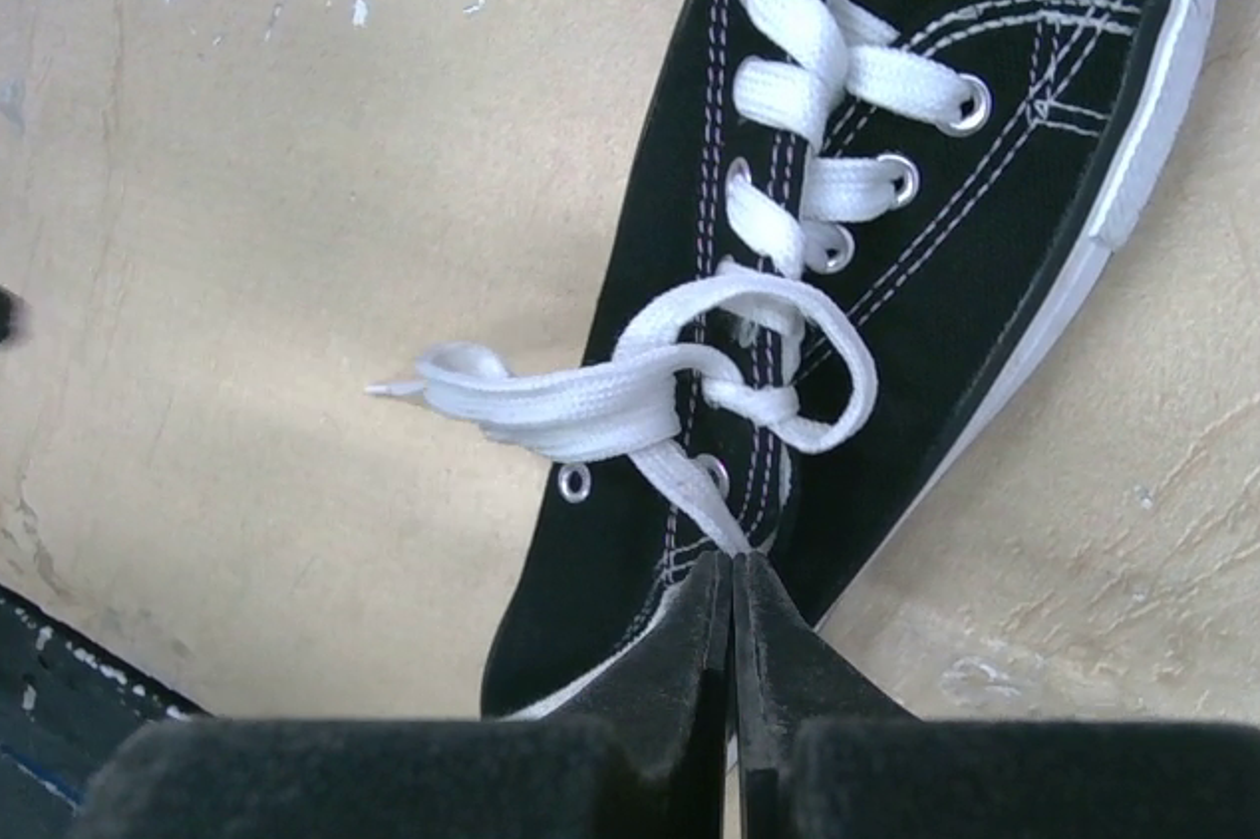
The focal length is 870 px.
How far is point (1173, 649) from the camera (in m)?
0.17
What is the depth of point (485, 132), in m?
0.21
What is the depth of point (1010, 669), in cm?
18.7
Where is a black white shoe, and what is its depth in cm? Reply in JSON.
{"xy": [903, 148], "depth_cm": 14.8}
